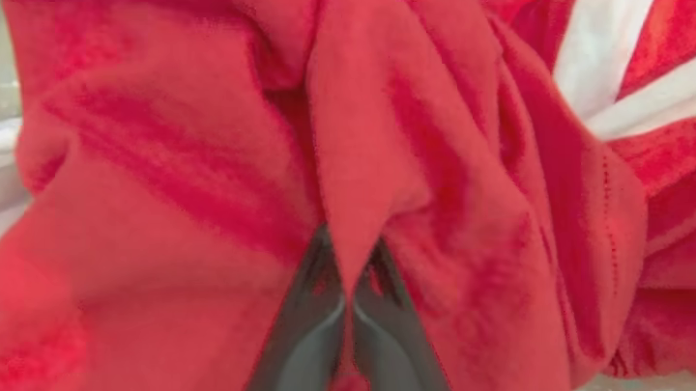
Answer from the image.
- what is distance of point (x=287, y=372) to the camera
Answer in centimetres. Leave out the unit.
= 6.7
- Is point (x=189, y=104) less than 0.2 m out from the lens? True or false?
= true
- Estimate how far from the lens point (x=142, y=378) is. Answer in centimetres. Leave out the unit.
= 9.0
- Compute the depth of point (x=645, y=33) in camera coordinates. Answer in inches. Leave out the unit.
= 5.3
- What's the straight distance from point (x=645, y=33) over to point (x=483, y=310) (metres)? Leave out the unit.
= 0.097
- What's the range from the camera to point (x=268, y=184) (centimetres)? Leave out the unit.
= 9.6
